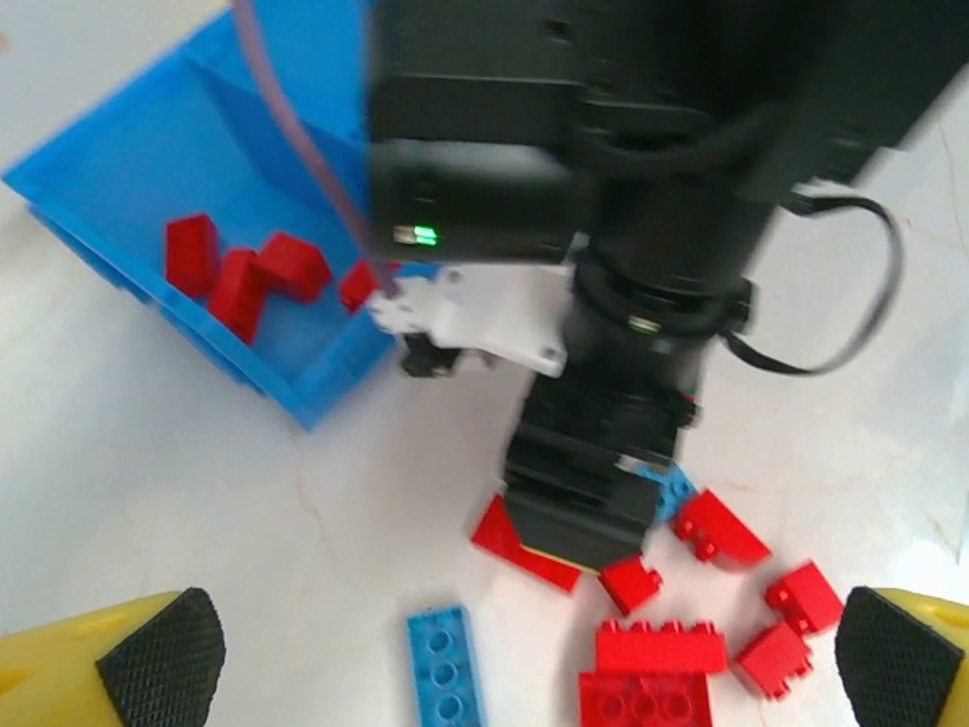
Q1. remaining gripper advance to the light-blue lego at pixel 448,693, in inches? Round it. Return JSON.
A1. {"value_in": 6}

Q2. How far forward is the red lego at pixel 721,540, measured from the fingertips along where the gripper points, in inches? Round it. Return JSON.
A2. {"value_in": 8}

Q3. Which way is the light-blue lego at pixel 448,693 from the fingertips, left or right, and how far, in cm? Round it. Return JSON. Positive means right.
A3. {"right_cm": -4}

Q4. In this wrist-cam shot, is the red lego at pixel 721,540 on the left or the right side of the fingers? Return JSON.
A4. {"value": "right"}

